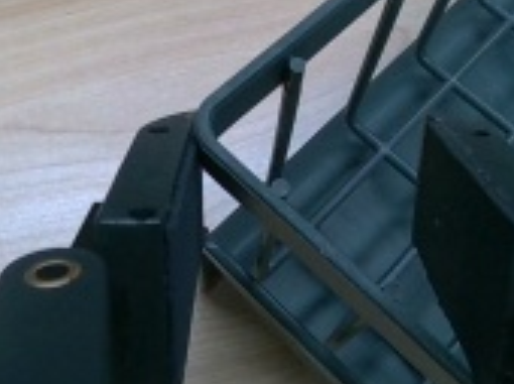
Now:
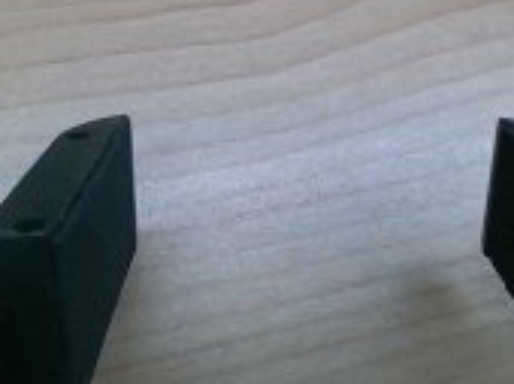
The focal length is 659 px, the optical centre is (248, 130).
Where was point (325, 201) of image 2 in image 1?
out of view
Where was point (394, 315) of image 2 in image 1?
out of view
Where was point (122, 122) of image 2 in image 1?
on the gripper
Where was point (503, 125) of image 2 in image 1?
on the gripper
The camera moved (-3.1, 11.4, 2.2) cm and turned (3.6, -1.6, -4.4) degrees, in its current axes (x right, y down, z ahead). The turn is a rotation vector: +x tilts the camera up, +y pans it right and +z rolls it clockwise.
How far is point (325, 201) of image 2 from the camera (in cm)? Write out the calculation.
Match in image 1: out of view, so can't triangulate
Depth by eye ≈ 12.3 cm
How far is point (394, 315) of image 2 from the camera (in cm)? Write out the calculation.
Match in image 1: out of view, so can't triangulate
Depth by eye ≈ 11.4 cm
